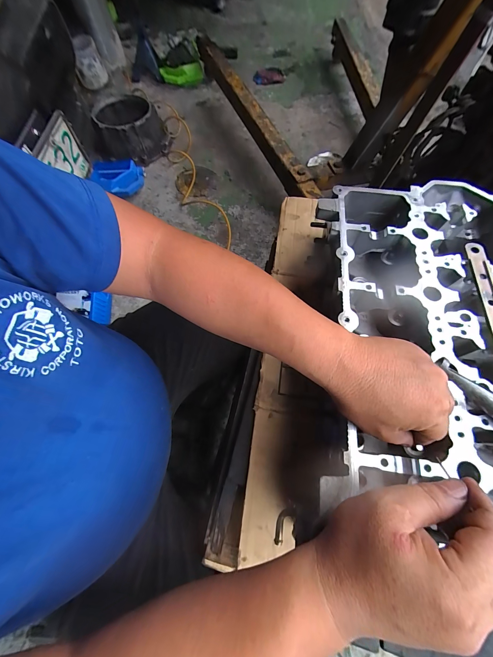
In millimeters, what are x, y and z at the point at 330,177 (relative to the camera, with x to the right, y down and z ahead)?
(310, -561, 972)

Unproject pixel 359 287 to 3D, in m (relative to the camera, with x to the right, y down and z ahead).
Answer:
(0.139, -0.051, 0.323)

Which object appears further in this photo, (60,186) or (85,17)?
(85,17)

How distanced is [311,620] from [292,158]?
1.161 m

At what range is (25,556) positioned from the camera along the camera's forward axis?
180 mm

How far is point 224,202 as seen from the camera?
1107mm

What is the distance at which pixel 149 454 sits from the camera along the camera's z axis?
1.035 ft

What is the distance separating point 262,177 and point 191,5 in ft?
4.728

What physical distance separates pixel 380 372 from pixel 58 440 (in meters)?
0.272

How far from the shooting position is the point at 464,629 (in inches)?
5.44

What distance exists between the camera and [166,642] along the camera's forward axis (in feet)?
0.588

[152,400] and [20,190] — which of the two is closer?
[20,190]

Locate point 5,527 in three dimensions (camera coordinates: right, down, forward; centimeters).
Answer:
(-15.8, 13.0, 17.2)

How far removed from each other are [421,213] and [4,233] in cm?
46.3

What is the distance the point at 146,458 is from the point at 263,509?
0.166m

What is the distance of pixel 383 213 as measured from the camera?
16.16 inches

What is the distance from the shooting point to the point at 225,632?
17.3 centimetres

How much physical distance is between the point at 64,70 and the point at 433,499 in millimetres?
1332

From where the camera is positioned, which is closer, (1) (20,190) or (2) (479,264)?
(1) (20,190)

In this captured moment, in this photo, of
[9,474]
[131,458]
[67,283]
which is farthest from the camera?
[131,458]

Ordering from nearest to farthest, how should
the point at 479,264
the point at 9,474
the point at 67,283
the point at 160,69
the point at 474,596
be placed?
the point at 474,596 < the point at 9,474 < the point at 67,283 < the point at 479,264 < the point at 160,69

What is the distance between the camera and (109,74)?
132.9 centimetres

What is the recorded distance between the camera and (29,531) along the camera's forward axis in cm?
18.4
